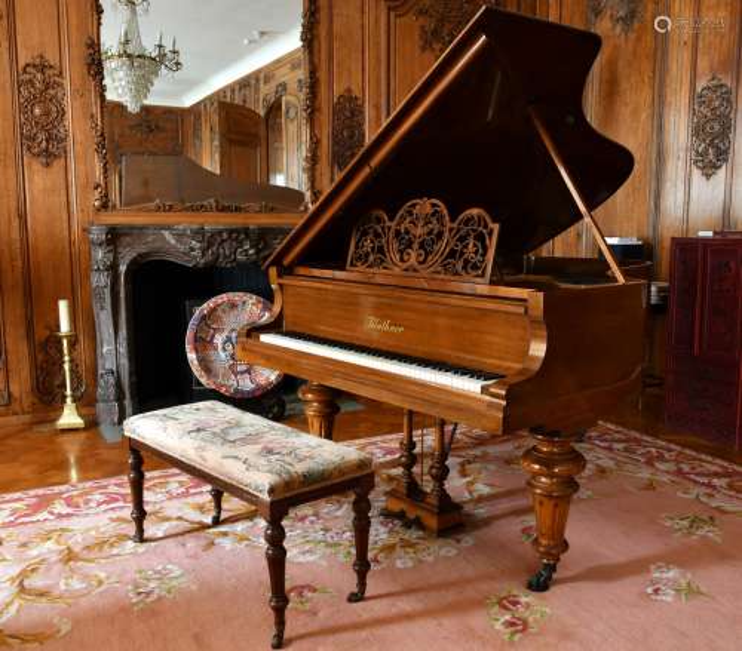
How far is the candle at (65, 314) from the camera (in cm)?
397.3
